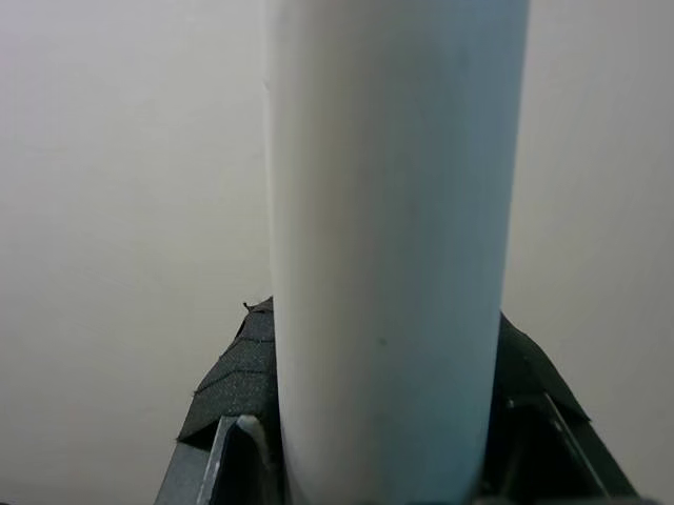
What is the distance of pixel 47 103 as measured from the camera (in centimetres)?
44.4

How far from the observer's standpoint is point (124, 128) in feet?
1.47

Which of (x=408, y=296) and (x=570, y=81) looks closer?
(x=408, y=296)

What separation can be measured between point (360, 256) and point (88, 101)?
1.623ft

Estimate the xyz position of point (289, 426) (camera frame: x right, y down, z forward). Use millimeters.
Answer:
(-7, 25, 63)

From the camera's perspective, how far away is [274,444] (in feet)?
0.21

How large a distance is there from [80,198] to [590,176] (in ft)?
1.76

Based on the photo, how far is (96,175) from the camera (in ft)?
1.51

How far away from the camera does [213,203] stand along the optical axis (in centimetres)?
47.0

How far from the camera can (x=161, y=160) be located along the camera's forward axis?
1.502 ft

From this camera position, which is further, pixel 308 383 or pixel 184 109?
pixel 184 109

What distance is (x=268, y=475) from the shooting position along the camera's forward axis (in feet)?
0.21

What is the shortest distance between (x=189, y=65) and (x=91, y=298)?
0.917ft

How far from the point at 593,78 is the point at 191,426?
478 mm

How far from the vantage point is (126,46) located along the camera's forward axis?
1.419 feet

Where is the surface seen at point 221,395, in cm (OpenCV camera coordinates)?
(-1.8, 2.1, 6.5)

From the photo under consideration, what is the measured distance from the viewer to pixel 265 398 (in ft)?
0.21

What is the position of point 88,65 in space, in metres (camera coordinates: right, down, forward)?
(-0.256, -0.193, 0.437)

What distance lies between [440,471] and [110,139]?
0.49m

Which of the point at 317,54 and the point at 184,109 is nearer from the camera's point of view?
the point at 317,54

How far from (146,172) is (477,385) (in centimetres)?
47.2
